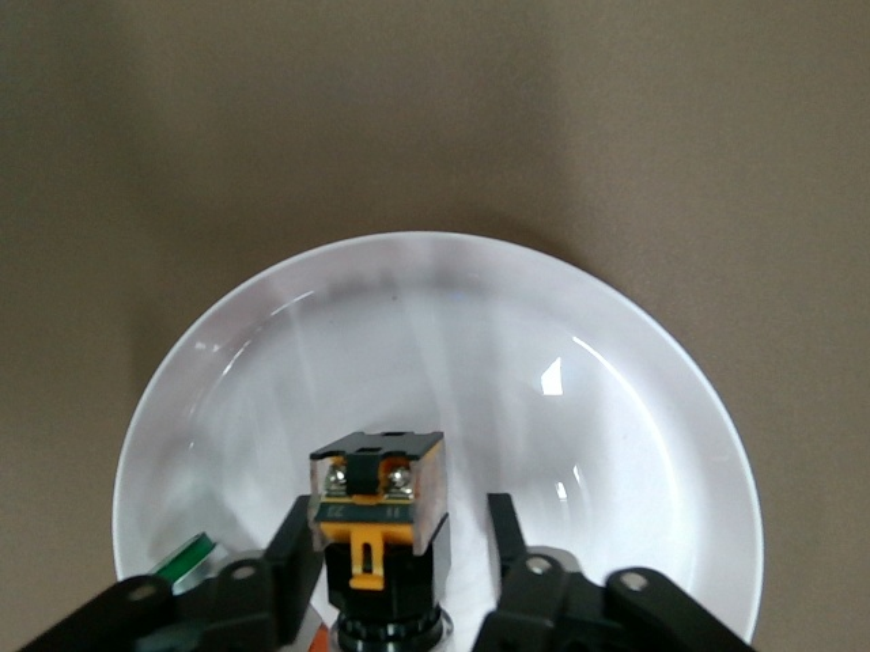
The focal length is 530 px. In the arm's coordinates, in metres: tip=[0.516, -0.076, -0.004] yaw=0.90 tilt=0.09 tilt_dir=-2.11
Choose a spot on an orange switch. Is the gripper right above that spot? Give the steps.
Orange switch: pixel (379, 510)
Where the gripper would land: (403, 519)
Error right in the image ≈ -0.001 m
Error up in the image ≈ 0.019 m
Image right, in the arm's axes = (cos(yaw), sin(yaw)) = (cos(0.90), sin(0.90)) = (0.622, 0.783)
Image up, in the arm's axes = (-sin(yaw), cos(yaw)) = (-0.783, 0.622)
Move = error right * image right + error up * image up = -0.001 * (0.622, 0.783) + 0.019 * (-0.783, 0.622) = (-0.015, 0.011) m
Target = tip + move = (0.516, -0.076) + (-0.015, 0.011) = (0.501, -0.065) m
Length of the move = sqrt((-0.015)^2 + 0.011^2) = 0.019 m
Lined up (within 0.02 m)? 0.019 < 0.02, so yes
